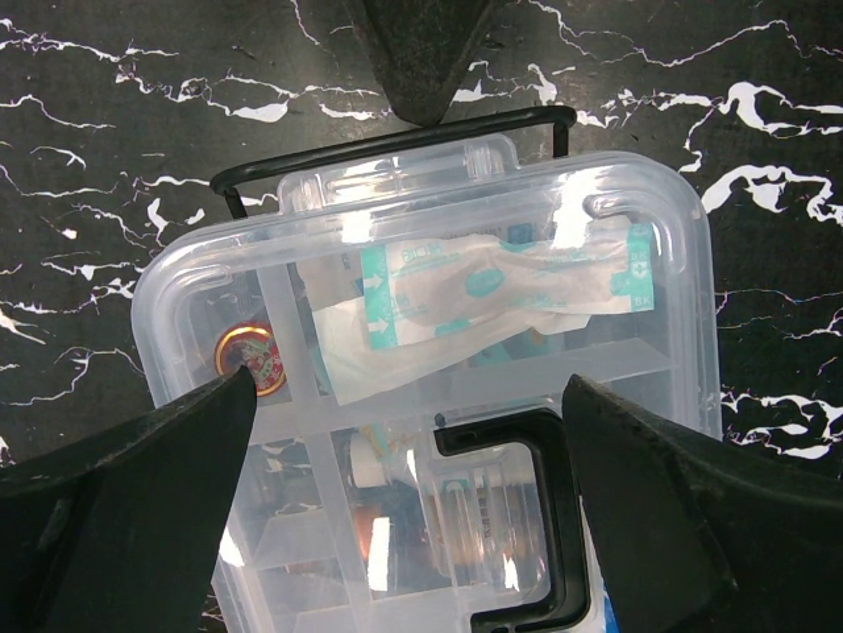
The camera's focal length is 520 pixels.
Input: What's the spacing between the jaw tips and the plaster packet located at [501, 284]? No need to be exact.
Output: 4 centimeters
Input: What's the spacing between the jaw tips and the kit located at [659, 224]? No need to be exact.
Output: 8 centimeters
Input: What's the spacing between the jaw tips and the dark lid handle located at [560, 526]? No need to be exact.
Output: 7 centimeters
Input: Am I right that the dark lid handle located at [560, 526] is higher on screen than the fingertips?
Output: no
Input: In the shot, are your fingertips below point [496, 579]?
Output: no
